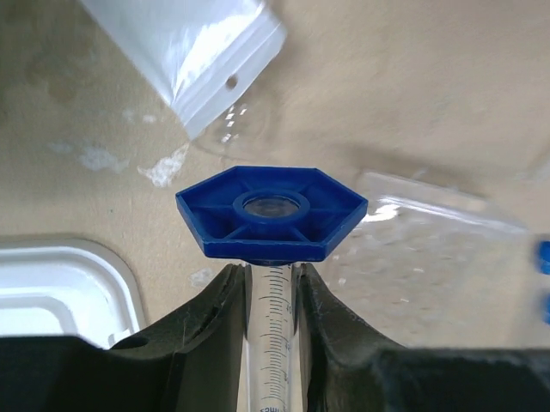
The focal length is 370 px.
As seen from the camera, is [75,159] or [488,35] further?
[75,159]

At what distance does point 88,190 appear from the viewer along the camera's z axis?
20.7 cm

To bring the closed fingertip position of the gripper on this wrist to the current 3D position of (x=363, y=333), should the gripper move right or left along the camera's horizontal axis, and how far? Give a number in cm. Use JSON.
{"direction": "right", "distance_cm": 2.0}

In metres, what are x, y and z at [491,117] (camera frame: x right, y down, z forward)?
(0.111, -0.046, 0.183)

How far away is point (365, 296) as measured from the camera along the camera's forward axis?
22.5 centimetres

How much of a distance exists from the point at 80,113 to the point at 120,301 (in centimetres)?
10.7

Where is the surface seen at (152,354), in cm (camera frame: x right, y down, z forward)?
(-2.0, 2.4, 6.1)

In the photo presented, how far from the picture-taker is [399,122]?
0.186 metres

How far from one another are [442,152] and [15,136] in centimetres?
22.4

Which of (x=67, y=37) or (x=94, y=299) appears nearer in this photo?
(x=67, y=37)

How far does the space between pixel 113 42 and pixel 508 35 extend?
188mm

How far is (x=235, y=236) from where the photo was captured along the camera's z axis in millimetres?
104

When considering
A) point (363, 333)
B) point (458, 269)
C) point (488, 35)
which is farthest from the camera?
point (458, 269)

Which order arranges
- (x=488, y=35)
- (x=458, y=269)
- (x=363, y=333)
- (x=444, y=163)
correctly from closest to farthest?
1. (x=363, y=333)
2. (x=488, y=35)
3. (x=444, y=163)
4. (x=458, y=269)

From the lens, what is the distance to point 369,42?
17.3cm

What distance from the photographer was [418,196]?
0.199 meters

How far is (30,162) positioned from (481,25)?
23.9 centimetres

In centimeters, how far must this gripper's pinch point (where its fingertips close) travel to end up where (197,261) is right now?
8.5

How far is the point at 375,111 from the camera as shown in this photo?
0.606 feet

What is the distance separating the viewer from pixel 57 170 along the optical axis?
0.667 feet

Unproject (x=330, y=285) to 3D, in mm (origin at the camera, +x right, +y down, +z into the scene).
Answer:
(34, 48, 223)

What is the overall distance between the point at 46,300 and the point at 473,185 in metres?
0.252

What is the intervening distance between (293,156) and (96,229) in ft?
0.396

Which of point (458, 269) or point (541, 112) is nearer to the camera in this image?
point (541, 112)

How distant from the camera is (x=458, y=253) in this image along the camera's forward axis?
212 mm

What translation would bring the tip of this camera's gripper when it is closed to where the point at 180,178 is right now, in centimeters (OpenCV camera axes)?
(-5.0, -4.1, 5.4)

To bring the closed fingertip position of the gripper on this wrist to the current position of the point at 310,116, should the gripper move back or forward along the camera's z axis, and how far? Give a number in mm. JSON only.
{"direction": "forward", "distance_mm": 39}
